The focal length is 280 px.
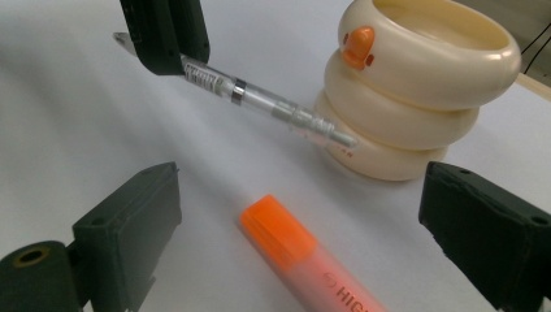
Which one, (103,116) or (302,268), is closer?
(302,268)

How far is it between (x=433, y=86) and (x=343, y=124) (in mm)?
58

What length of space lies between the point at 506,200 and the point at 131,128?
8.33 inches

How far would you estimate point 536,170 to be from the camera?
23.4 centimetres

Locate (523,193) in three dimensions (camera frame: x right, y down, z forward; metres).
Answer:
(0.189, 0.029, 0.214)

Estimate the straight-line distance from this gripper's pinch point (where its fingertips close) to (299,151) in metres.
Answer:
0.10

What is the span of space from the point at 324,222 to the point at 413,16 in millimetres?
154

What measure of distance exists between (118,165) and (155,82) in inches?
3.66

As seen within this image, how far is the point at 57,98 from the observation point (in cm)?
21.4

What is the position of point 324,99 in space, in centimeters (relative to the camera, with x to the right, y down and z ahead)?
(3.6, -4.1, 20.6)

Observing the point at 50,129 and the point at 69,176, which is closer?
the point at 69,176

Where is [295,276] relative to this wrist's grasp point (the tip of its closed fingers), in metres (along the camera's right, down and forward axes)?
(0.001, 0.053, 0.026)

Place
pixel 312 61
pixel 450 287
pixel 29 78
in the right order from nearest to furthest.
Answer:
pixel 450 287 → pixel 29 78 → pixel 312 61

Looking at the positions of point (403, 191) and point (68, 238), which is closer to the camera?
point (68, 238)

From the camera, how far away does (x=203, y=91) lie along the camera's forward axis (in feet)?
0.80

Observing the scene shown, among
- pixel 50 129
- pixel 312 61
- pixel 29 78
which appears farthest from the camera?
pixel 312 61

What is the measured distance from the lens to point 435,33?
19.4cm

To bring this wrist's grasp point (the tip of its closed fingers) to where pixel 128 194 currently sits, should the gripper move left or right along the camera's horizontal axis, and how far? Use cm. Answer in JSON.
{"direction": "left", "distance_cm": 4.7}

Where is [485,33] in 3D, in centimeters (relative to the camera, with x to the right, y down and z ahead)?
(12.7, -7.4, 17.0)

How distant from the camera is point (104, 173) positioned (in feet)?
0.57

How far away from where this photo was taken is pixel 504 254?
6.6 cm

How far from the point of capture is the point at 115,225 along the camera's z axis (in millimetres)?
60

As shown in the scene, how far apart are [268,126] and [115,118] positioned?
114mm

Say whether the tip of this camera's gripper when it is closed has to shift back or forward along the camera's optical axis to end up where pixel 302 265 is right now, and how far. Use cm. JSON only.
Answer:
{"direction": "forward", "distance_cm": 2.7}

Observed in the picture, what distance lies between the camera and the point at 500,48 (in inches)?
5.56

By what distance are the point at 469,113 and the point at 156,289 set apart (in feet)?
0.63

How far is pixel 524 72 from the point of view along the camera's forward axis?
45.46 inches
